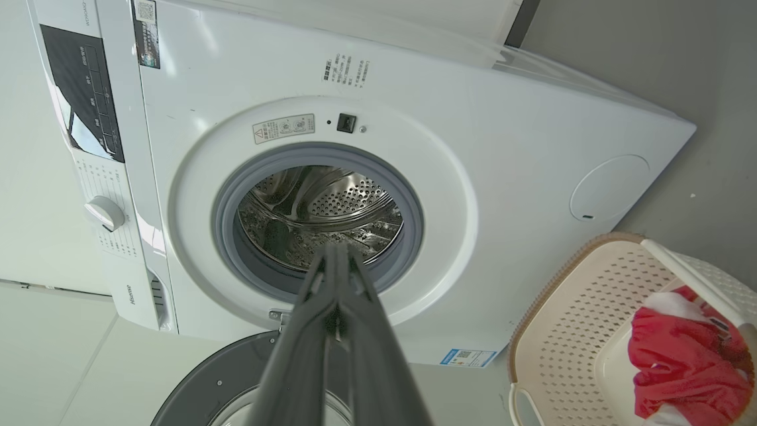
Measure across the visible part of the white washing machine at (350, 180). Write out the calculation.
True span ≈ 80.8 cm
Endpoints: (71, 151), (627, 210)
Apparent span = sqrt((627 - 71)^2 + (210 - 151)^2) = 559 px
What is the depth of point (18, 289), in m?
1.42
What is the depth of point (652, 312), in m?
0.38
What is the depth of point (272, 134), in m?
0.42
